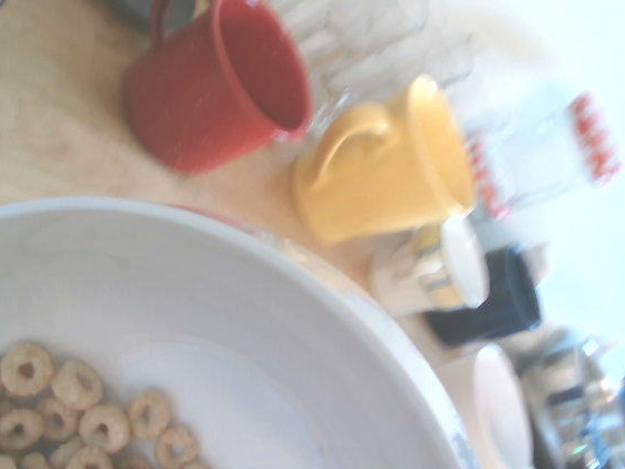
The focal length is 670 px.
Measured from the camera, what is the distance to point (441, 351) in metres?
0.654

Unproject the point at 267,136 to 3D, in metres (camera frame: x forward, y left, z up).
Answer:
(0.370, 0.024, 0.054)

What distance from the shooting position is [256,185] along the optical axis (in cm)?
47.0

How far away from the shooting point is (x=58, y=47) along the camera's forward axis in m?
0.358

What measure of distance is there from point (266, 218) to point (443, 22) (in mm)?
214

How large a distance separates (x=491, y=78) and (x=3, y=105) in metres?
0.414

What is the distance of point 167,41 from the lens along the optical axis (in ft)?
1.222

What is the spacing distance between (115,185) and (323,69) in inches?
8.51

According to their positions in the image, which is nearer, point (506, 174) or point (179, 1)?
point (179, 1)

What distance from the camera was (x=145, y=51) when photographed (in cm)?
41.9

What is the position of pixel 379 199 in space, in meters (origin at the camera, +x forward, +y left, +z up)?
(0.485, -0.048, 0.025)

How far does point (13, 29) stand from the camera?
336mm

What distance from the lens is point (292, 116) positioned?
0.403 metres

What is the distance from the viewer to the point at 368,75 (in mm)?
526

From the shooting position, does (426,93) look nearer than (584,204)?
Yes

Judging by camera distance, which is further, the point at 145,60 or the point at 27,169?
the point at 145,60

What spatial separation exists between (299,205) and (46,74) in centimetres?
21.7

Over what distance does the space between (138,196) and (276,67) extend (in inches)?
4.69

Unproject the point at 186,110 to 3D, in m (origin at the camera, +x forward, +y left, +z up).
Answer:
(0.365, 0.068, 0.067)

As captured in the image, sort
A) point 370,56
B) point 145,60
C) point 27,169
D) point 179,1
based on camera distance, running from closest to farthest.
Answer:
point 27,169, point 145,60, point 179,1, point 370,56

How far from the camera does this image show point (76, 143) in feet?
1.128

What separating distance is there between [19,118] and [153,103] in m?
0.075

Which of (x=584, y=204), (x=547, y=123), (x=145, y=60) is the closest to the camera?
(x=145, y=60)
